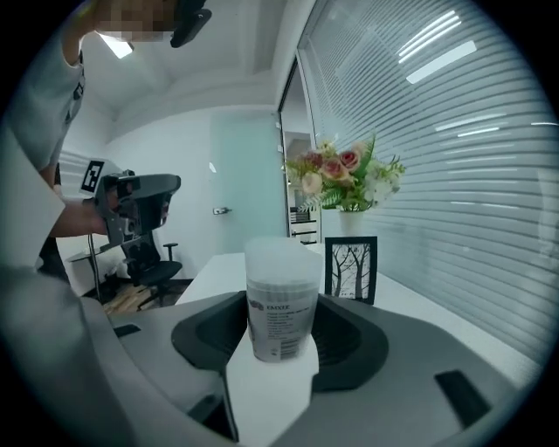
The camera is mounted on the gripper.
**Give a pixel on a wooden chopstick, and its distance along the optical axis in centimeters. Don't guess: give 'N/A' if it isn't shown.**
N/A

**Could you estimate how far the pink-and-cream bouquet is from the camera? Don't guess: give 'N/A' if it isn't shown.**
18.6 cm

